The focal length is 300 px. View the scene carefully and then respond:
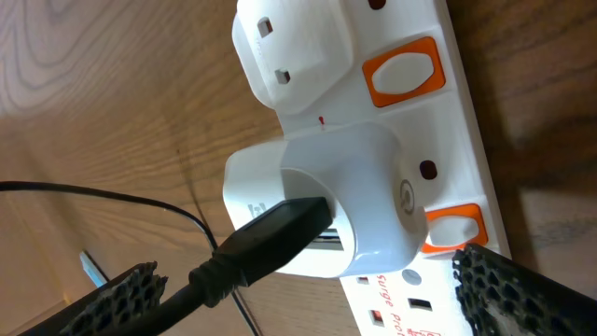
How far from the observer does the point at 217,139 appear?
195 millimetres

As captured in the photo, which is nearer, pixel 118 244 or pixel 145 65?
pixel 145 65

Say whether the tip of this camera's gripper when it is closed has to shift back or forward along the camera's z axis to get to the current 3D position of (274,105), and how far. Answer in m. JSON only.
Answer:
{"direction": "forward", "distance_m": 0.023}

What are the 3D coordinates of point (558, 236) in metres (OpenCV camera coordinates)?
(0.090, 0.024, 0.103)

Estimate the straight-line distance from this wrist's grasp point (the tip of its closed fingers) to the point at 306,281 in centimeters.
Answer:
10.9

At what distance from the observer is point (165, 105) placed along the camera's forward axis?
21.6 centimetres

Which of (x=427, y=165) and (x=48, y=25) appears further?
(x=48, y=25)

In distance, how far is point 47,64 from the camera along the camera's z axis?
326 mm

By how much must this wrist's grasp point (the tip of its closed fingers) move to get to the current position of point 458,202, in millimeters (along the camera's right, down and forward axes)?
(53, -23, 2)

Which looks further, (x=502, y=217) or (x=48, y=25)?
(x=48, y=25)

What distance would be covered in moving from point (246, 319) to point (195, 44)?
0.727ft

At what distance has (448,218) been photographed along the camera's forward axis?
10.0 cm

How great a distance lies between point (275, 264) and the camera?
64 millimetres

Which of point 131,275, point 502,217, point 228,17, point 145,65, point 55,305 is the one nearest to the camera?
point 131,275

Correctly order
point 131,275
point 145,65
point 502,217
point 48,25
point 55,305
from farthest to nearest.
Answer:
point 55,305 → point 48,25 → point 145,65 → point 502,217 → point 131,275

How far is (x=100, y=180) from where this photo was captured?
36.2 cm

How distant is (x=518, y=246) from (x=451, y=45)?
0.255 feet

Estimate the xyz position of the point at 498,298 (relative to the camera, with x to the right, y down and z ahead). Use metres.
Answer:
(0.049, 0.032, 0.072)

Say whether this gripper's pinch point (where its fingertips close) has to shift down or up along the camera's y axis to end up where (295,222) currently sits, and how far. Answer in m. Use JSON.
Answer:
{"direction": "up", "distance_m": 0.022}

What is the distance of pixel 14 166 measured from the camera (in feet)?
2.194

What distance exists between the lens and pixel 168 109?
0.709ft

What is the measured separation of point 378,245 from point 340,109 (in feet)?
0.159

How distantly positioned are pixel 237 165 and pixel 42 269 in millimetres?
1202

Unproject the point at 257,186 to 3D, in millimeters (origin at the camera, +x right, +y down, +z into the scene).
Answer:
(-12, 6, 95)

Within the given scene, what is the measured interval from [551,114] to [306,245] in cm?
8.6

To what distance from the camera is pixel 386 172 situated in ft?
0.250

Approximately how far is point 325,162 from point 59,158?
49.7 cm
